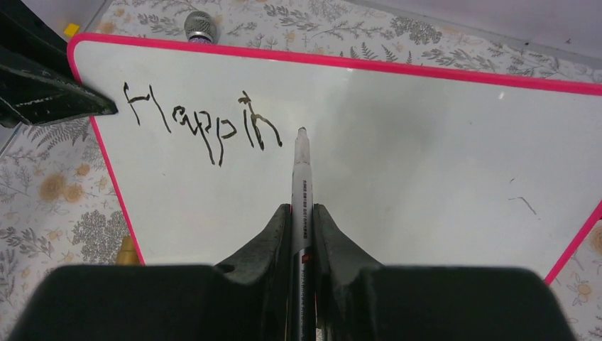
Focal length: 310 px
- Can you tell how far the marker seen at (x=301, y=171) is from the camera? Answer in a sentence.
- It's roughly 15.2 cm from the lens.
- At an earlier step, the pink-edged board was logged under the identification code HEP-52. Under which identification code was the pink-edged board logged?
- The board was logged under the identification code HEP-52.
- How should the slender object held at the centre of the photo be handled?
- It should be gripped firmly but gently, without pressing its tip too hard against any surface.
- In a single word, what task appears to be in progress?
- Writing
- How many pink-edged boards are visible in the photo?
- One board
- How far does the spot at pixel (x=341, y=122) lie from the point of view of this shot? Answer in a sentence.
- It's 22.4 cm away.
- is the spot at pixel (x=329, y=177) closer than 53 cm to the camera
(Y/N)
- Y
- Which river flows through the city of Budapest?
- The Danube flows through the city of Budapest.
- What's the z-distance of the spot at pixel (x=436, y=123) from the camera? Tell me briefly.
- 20.7 cm from the camera.
